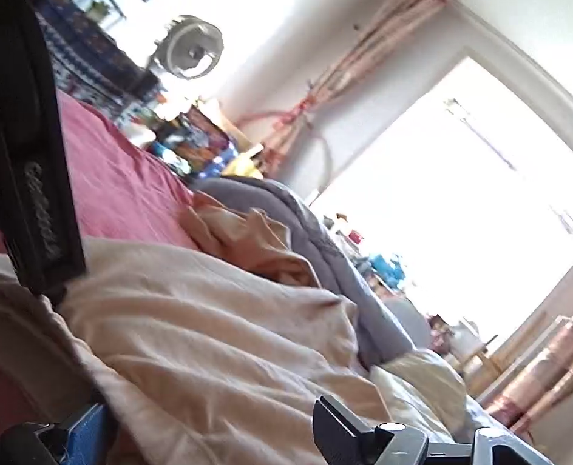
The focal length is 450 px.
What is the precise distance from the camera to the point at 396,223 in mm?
3323

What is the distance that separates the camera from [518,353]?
239.2 centimetres

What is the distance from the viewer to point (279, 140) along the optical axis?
281.8cm

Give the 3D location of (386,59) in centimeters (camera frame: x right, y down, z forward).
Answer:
(69.3, -117.4, 285.9)

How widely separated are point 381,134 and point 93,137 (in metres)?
2.510

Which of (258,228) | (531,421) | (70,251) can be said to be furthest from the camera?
(531,421)

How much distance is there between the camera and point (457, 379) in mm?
1154

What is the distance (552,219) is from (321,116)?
6.331ft

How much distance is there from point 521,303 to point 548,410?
75.4cm

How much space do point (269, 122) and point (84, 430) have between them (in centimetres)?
291.6

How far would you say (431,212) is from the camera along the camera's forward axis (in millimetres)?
3276

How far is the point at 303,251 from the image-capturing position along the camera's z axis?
1.277m

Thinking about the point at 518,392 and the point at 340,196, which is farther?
the point at 340,196

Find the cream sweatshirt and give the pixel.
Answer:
[208,341]

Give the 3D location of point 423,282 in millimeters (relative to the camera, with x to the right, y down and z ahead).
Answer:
(1015, 338, 3220)

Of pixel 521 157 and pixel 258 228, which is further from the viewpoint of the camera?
pixel 521 157

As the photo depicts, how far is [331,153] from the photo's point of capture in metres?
2.852

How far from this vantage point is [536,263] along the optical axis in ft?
10.003
